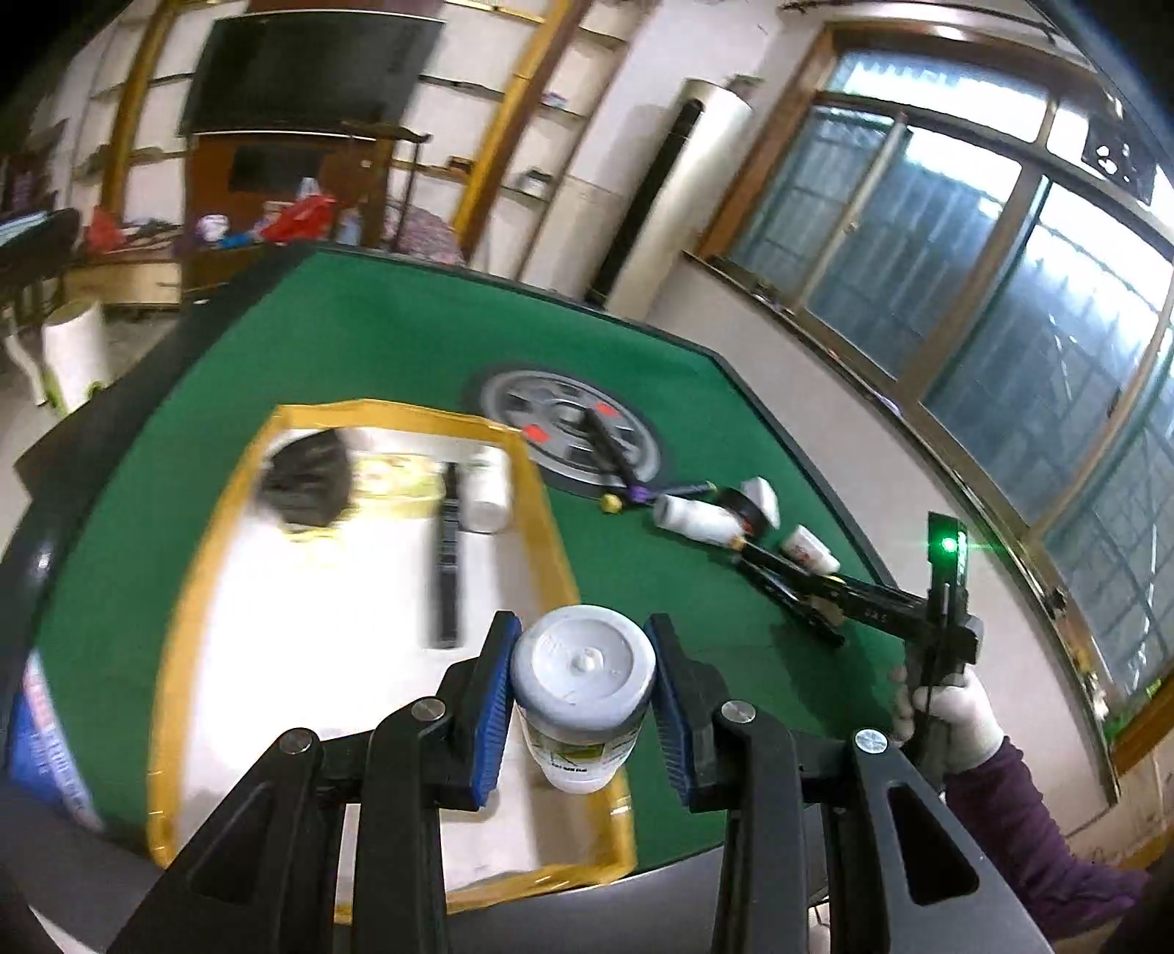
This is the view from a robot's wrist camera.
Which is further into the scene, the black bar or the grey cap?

The black bar, by depth.

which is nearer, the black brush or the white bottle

The black brush is closer to the camera.

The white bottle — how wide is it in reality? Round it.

Somewhere near 4 cm.

